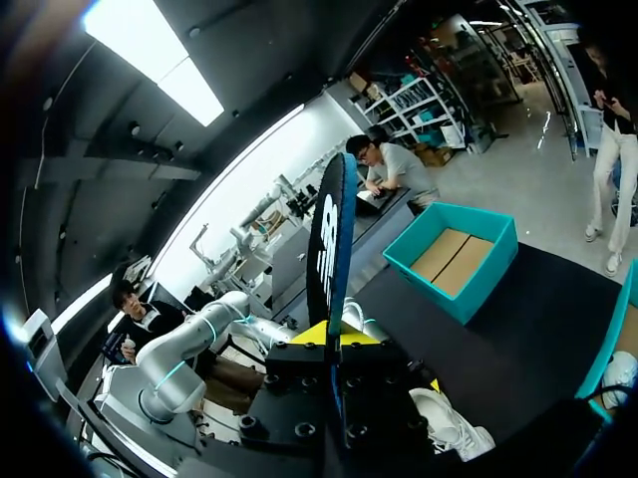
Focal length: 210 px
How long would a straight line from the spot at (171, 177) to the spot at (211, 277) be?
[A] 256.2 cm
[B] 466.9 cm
A
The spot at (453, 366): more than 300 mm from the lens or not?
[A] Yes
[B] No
A
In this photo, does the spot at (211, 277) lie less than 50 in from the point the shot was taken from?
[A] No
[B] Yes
A
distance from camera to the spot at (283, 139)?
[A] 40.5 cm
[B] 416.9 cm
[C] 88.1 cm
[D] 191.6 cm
B
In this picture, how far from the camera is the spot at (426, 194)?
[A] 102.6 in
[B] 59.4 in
B
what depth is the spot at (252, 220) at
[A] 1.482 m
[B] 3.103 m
A
